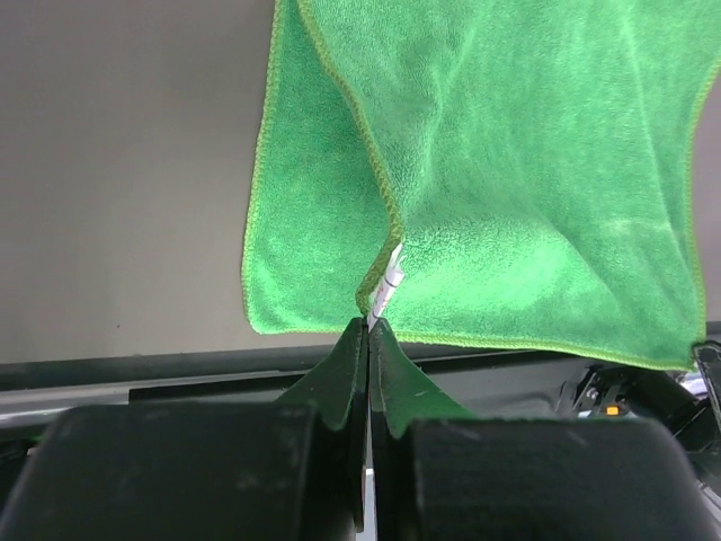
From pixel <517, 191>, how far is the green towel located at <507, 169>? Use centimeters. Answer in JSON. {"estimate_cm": 1.5}
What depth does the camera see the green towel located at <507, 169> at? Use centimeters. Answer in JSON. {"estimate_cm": 27.6}
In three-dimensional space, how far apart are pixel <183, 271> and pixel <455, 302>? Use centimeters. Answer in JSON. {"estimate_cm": 15.9}
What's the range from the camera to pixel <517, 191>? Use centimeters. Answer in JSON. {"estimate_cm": 27.8}
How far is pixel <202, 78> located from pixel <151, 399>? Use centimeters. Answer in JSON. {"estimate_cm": 21.4}
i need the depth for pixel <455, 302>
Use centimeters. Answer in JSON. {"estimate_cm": 23.5}
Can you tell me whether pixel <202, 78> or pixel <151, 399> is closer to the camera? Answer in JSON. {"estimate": "pixel <202, 78>"}
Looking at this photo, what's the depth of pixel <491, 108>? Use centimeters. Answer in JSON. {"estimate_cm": 26.4}
